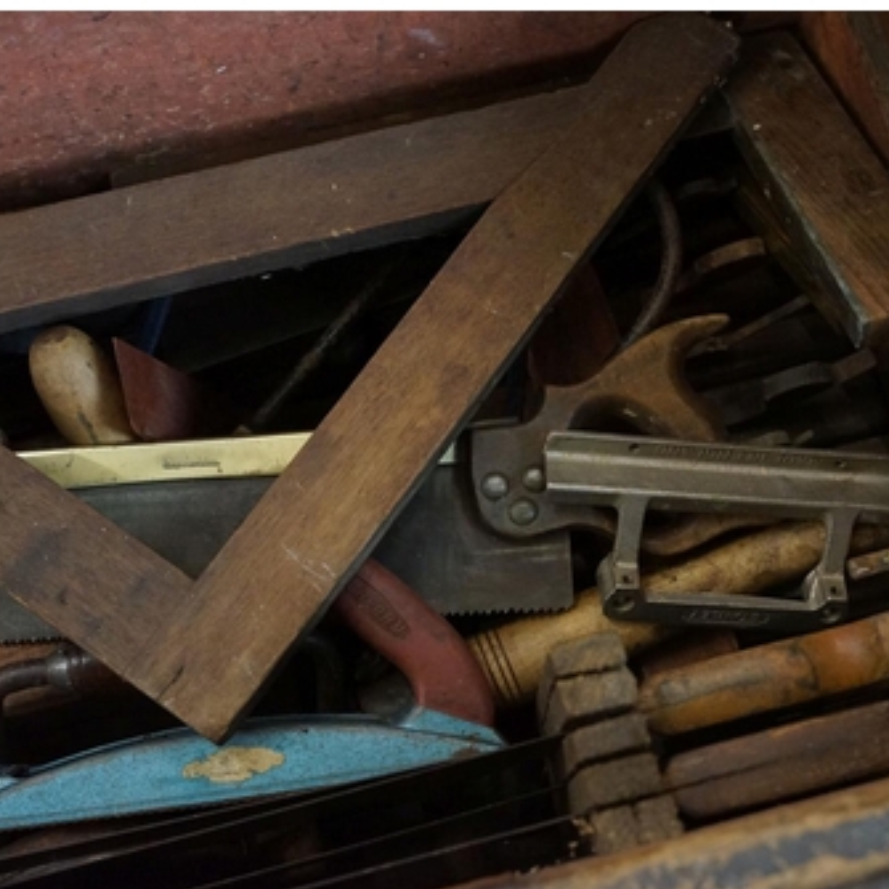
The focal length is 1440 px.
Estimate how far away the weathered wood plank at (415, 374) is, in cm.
61.8
